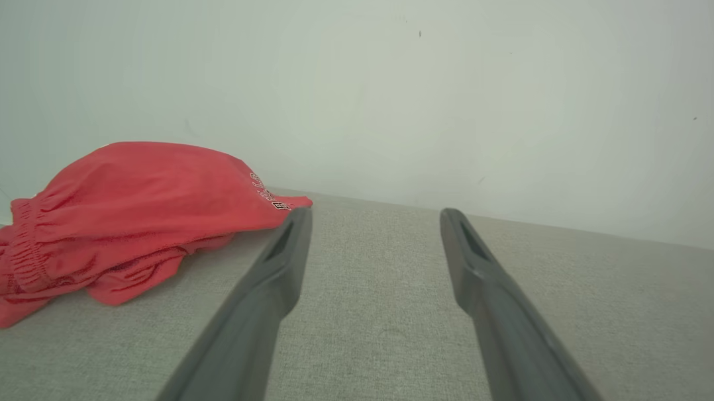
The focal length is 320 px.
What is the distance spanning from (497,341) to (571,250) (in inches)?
17.59

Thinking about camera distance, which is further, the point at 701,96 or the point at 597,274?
the point at 701,96

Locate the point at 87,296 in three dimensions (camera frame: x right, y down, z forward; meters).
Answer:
(-0.227, 0.081, 0.264)

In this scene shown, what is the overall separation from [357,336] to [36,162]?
81.0 centimetres

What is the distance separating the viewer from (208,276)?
29.4cm

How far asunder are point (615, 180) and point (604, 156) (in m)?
0.066

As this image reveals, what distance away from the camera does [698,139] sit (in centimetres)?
60.6

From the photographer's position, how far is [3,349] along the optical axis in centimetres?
21.8

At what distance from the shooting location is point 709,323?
32.4cm

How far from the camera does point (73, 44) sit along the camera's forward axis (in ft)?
1.863

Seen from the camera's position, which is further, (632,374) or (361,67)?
(361,67)

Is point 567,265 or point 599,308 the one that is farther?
point 567,265

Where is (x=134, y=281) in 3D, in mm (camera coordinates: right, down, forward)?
(-180, 66, 257)

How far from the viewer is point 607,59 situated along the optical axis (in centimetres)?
55.5

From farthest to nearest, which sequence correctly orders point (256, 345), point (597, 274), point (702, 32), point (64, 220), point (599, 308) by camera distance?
1. point (702, 32)
2. point (597, 274)
3. point (599, 308)
4. point (64, 220)
5. point (256, 345)

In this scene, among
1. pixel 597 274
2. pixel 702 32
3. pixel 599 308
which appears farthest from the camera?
pixel 702 32

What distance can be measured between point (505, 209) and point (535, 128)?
173 mm

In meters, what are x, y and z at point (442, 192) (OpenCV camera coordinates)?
(0.176, -0.018, 0.666)

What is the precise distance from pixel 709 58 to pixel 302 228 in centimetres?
84.1

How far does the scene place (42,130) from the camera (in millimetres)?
631

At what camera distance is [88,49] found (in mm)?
571

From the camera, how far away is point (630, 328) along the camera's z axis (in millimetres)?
301

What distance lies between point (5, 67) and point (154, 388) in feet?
2.474
